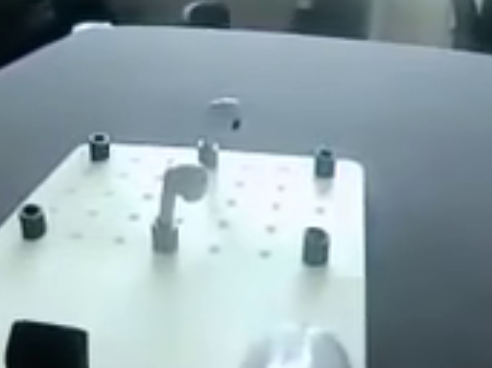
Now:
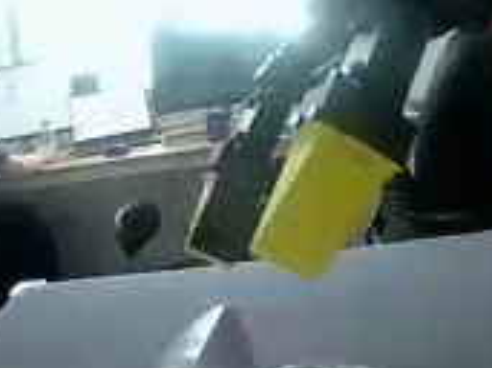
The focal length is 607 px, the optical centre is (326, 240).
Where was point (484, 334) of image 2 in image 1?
out of view
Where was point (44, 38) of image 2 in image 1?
out of view
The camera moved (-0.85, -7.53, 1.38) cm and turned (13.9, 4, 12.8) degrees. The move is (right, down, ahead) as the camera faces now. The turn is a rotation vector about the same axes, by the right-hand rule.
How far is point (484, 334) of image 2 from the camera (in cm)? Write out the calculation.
In image 1: out of view, so can't triangulate
Estimated depth ≈ 43.5 cm
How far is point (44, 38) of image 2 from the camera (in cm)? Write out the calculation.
In image 1: out of view, so can't triangulate
Estimated depth ≈ 263.9 cm
